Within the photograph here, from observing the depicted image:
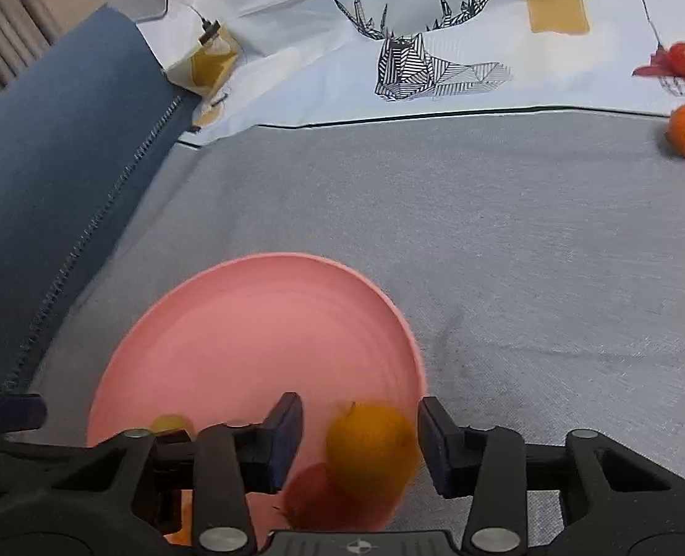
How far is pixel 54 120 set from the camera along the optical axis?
34.2cm

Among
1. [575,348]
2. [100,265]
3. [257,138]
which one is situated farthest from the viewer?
[257,138]

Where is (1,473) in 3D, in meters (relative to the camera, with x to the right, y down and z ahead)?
(-0.095, 0.052, 0.093)

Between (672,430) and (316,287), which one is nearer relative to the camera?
(672,430)

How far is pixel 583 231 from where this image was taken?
0.826ft

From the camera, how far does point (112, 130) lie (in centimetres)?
39.4

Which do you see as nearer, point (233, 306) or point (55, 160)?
point (233, 306)

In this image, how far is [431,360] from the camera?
0.774ft

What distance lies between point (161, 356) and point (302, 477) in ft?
0.43

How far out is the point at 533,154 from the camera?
0.987 feet

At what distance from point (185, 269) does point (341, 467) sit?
20.5 cm

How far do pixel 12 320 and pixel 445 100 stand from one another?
39.6 centimetres

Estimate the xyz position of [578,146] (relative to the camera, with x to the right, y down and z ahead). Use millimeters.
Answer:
(168, -97, 293)

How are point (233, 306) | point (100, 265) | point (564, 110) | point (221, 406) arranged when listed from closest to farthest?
point (221, 406) < point (233, 306) < point (564, 110) < point (100, 265)

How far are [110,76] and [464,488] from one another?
467mm

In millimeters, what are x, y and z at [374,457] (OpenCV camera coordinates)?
(13, 75, 184)

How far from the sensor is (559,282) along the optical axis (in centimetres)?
23.8

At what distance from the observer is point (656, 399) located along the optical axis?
0.594 ft

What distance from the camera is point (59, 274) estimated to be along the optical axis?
0.34 m

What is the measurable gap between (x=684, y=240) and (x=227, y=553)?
0.935 ft

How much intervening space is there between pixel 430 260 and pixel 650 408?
152 millimetres

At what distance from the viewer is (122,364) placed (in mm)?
271

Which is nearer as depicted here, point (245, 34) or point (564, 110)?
point (564, 110)
